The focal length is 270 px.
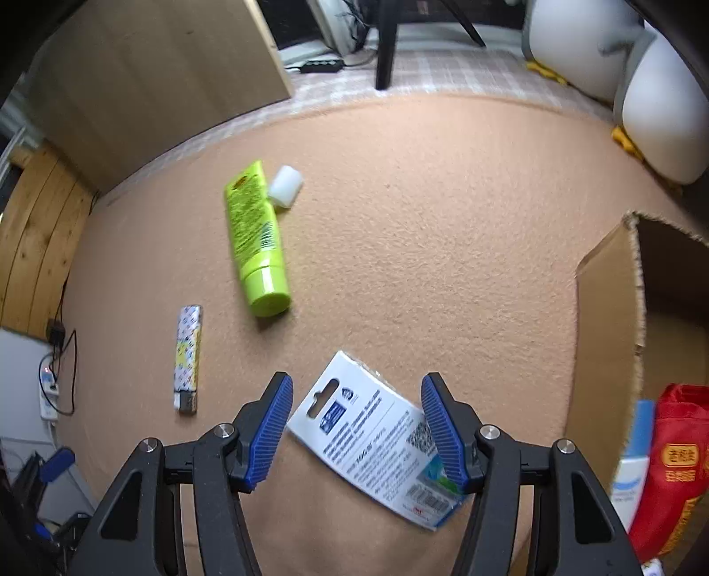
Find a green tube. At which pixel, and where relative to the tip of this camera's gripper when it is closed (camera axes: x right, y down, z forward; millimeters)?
(257, 239), offset (-67, -82, 42)

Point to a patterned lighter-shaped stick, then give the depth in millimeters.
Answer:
(188,354), 174 millimeters

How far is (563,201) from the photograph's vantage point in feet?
0.453

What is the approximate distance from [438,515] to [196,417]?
0.179 metres

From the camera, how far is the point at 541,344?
0.409 ft

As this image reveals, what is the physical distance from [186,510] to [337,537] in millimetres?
143

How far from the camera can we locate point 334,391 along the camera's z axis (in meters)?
0.144

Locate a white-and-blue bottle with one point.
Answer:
(633, 465)

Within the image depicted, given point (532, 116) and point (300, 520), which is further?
point (532, 116)

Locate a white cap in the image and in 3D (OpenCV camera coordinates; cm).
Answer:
[286,186], at (-5.2, -9.0, 18.7)

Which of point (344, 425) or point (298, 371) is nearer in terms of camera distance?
point (344, 425)

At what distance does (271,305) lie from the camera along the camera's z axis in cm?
15.9

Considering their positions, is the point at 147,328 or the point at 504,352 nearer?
the point at 504,352

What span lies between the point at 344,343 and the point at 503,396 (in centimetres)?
9.4

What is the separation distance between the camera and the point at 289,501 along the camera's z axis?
0.138 metres

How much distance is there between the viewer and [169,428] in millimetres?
176

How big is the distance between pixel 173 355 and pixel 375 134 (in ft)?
0.821

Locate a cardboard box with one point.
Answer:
(607, 310)

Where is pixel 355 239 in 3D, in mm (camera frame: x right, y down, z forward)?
(0, -43, 171)

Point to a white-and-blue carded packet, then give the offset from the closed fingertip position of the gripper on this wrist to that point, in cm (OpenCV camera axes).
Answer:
[377,443], offset (1.0, 3.4, -0.1)

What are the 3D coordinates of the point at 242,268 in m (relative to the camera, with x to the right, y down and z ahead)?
(-0.073, -0.025, 0.165)

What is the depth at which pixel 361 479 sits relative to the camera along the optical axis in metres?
0.125

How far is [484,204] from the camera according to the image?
153mm
